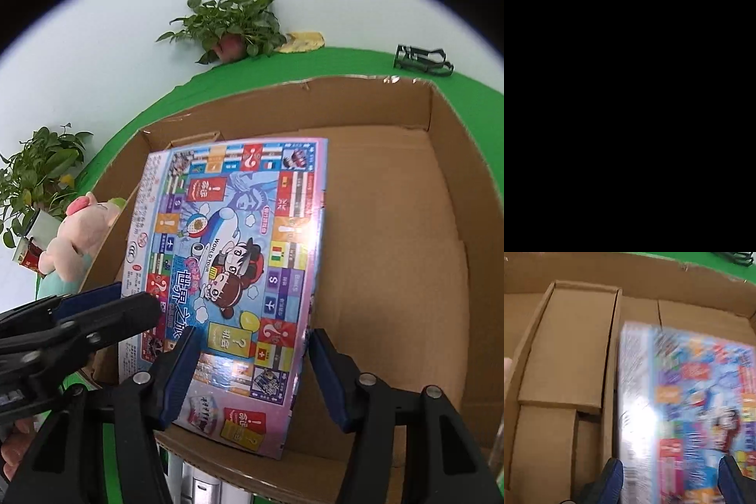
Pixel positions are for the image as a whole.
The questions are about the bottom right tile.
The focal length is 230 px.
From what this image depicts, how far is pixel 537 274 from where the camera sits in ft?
0.954

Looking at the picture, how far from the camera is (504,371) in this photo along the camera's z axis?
0.173m

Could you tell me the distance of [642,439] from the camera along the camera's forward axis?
5.45 inches

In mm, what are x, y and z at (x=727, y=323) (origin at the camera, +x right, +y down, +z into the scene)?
(158, -94, 343)

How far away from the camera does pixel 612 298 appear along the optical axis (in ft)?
0.800

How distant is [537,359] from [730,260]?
63.9 cm

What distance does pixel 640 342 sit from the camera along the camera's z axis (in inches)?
6.35

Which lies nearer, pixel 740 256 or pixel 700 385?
pixel 700 385

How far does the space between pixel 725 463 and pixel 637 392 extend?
0.237ft

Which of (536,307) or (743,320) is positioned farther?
(743,320)

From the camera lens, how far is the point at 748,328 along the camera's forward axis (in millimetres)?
344

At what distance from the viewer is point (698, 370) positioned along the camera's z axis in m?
0.163

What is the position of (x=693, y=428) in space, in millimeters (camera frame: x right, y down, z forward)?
(44, 35, 150)

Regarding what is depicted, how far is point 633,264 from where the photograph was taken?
295 millimetres

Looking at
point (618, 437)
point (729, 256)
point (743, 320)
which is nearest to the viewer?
point (618, 437)

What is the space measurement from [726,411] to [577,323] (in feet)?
0.535
